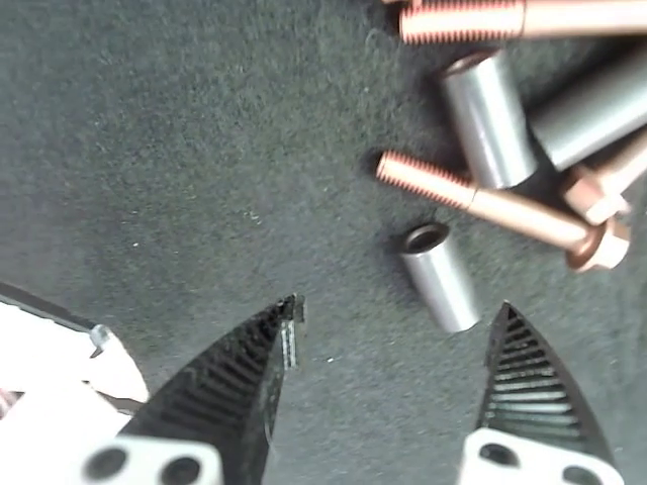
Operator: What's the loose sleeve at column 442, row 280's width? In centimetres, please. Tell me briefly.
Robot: Somewhere near 2 centimeters.
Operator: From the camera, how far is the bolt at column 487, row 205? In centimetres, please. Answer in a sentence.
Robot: It's 15 centimeters away.
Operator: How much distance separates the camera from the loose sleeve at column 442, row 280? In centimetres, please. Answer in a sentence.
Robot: I'd say 17 centimeters.
